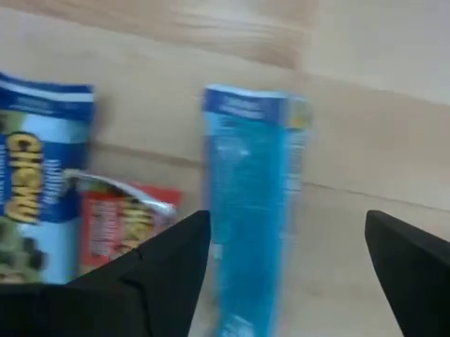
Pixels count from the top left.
**Question:** Could you estimate how far the blue bar at (247, 196) is from the camera?
**Answer:** 115 millimeters

**Question:** teleop check: sideways distance from claw to the blue bar at (247, 196)?
**Answer:** 15 millimeters left

**Question:** Report the blue bar at (247, 196)'s offset above or below the gripper's aim line in the tool frame.
**Answer:** 6 millimeters up

